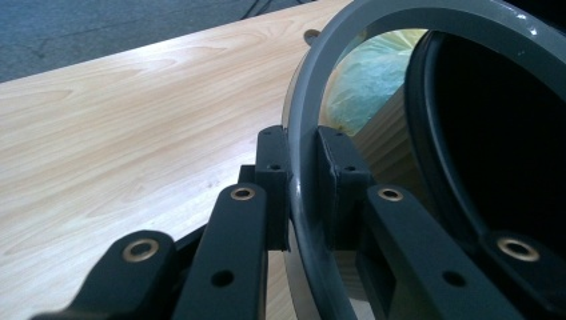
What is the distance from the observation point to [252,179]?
9.1 cm

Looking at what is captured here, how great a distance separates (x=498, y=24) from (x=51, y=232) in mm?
434

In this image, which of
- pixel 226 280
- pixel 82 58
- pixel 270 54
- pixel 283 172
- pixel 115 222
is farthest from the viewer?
pixel 82 58

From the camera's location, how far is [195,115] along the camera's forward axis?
41.4 centimetres

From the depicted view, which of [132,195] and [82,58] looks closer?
[132,195]

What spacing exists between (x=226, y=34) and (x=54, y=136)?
295mm

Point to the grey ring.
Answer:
(307, 166)

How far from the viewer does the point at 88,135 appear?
1.189 ft

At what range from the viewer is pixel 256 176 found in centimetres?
8.4

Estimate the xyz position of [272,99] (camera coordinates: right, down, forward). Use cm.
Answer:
(-1.6, -9.7, 46.2)

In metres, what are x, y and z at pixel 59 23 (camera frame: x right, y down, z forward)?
(-0.854, -0.523, 1.099)

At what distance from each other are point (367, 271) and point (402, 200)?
2.1 centimetres

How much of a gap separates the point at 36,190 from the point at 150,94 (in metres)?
0.177

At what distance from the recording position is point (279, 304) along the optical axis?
1.139 feet

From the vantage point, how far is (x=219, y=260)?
0.185 ft

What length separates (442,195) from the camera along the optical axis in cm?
14.2

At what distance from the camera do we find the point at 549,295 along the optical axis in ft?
0.171

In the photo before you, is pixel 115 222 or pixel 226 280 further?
pixel 115 222
